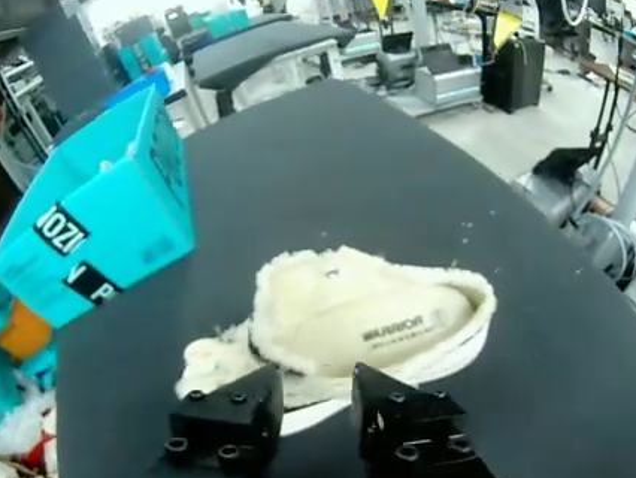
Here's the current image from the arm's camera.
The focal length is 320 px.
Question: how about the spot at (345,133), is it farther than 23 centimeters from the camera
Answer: yes

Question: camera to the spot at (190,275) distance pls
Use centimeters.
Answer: 36.8 centimeters

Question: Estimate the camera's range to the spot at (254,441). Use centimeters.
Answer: 6.9 centimeters

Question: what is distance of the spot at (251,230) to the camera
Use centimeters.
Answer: 39.5 centimeters

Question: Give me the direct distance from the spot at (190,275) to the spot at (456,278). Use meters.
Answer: 0.300 meters

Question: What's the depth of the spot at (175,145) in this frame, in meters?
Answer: 0.525 meters

